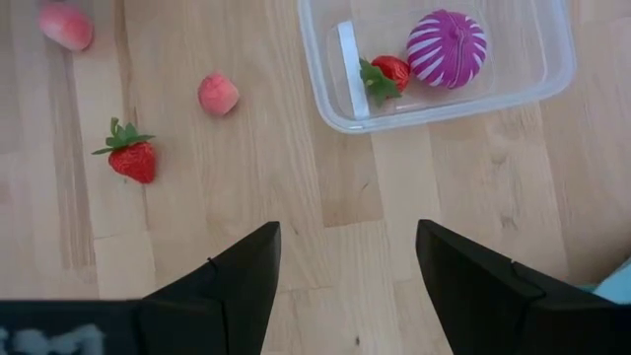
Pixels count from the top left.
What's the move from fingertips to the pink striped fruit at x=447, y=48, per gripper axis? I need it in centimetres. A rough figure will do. right: 8, then up: 6, then forward: 14
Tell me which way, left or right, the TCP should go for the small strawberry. right
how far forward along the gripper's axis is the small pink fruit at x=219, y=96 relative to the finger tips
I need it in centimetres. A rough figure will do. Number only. 15
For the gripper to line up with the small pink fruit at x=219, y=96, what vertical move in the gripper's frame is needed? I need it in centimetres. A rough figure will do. up: 3
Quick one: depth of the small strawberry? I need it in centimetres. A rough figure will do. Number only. 23
